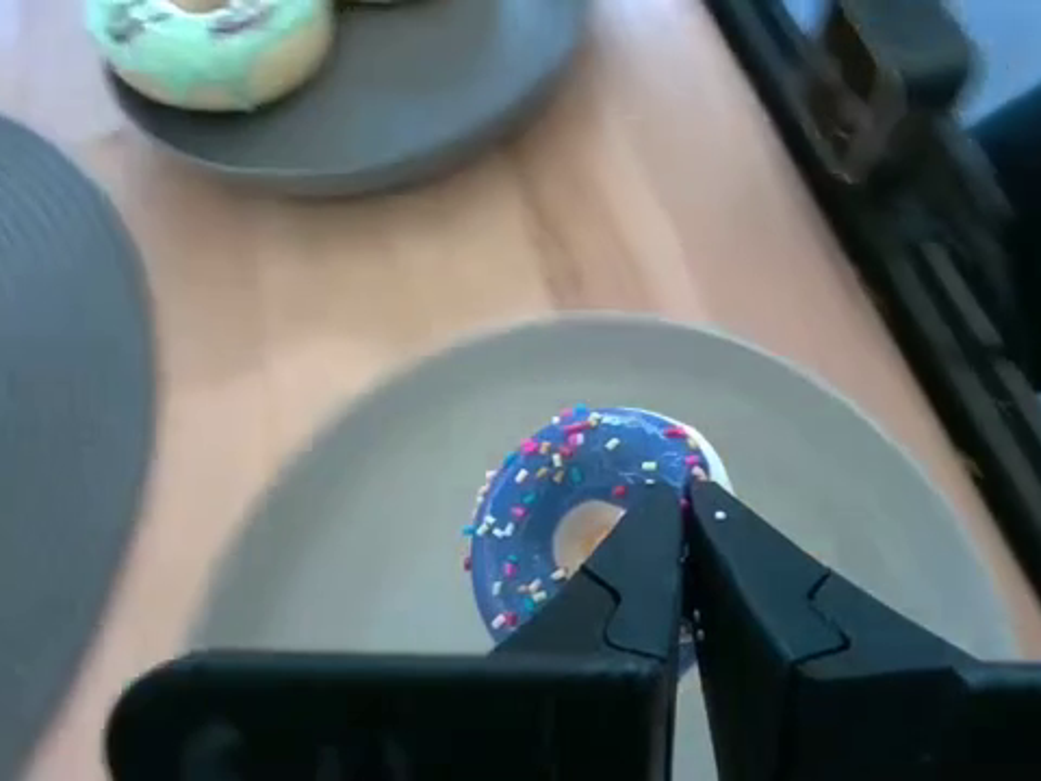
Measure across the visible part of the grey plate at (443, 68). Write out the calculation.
Real span ≈ 15.5 cm
Opposite edges: (162, 145), (573, 54)
Apparent span = √((573 - 162)² + (145 - 54)²) = 421 px
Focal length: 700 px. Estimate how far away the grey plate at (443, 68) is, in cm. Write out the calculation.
Distance = focal length · real span / apparent span = 700 · 15.5 / 421 = 25.8 cm
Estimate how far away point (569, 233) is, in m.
0.254
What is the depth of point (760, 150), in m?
0.269
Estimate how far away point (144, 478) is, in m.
0.219
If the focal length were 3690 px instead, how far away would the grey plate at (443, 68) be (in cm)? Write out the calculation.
Distance = focal length · real span / apparent span = 3690 · 15.5 / 421 = 135.9 cm
